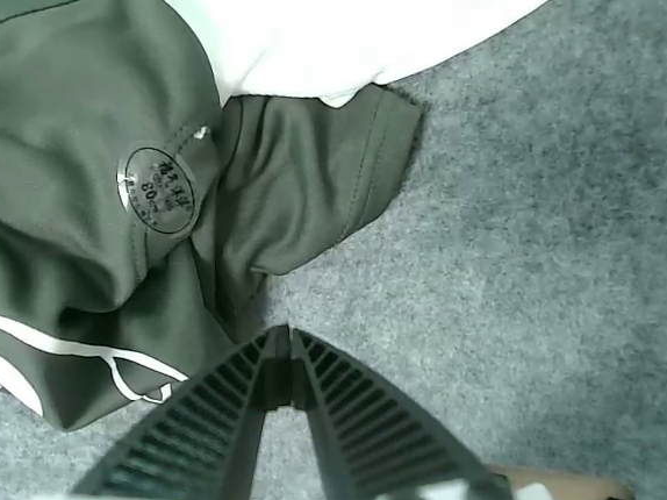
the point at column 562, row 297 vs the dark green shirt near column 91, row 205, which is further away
It would be the point at column 562, row 297.
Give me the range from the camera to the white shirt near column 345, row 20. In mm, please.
It's roughly 198 millimeters from the lens.
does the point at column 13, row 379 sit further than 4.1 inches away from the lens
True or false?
true
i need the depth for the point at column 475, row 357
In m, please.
0.224 meters.
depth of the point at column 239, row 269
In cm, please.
Estimated at 21.7 centimeters.
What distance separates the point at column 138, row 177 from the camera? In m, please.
Maybe 0.179 meters.
